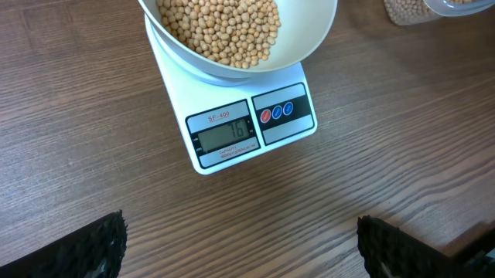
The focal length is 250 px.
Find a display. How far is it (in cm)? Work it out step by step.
Position in the image: (226, 134)
Endpoints: (201, 143), (247, 127)
Apparent span = sqrt((247 - 201)^2 + (143 - 127)^2) = 49 px
Physical span: about 5.1 cm
Depth = focal length * physical span / apparent span = 250 * 5.1 / 49 = 26.0 cm
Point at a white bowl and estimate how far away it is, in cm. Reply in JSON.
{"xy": [306, 15], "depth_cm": 23.5}
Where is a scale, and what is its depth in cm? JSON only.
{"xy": [244, 116], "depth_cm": 26.5}
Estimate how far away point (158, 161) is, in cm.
25.3
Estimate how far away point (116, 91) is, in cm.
24.7
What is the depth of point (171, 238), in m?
0.251
